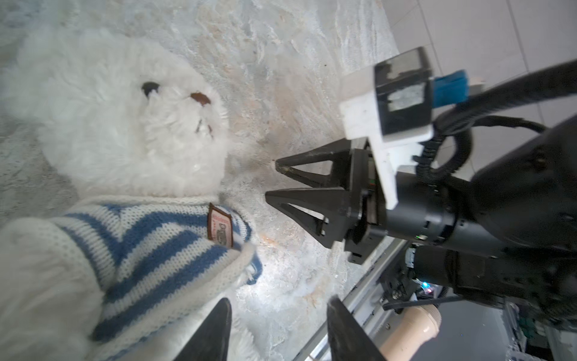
tool-frame move to the blue-and-white striped knitted shirt at pixel column 159, row 266: 2.5 inches left, 0.2 inches up, 0.8 inches forward
gripper-frame offset to the fluffy white teddy bear at pixel column 115, row 275: 3.1 inches left, 0.4 inches up, 0.4 inches forward
